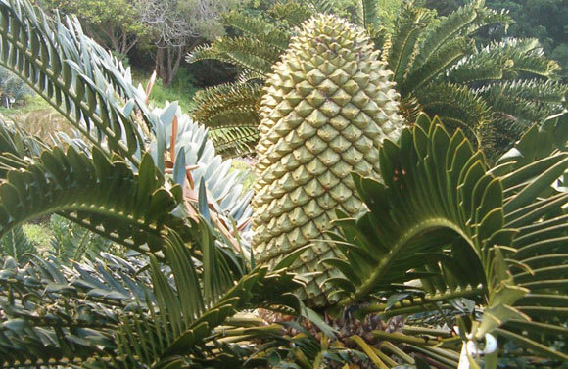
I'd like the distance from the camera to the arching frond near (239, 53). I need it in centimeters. I'd say 350.9 centimeters.
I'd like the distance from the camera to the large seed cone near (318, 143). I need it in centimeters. I'd say 142.0 centimeters.
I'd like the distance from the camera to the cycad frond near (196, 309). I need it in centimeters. I'd say 131.7 centimeters.
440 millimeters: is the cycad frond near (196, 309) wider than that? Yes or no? no
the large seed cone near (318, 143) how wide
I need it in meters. 0.198 meters wide.
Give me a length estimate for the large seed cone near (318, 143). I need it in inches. 17.9 inches end to end.
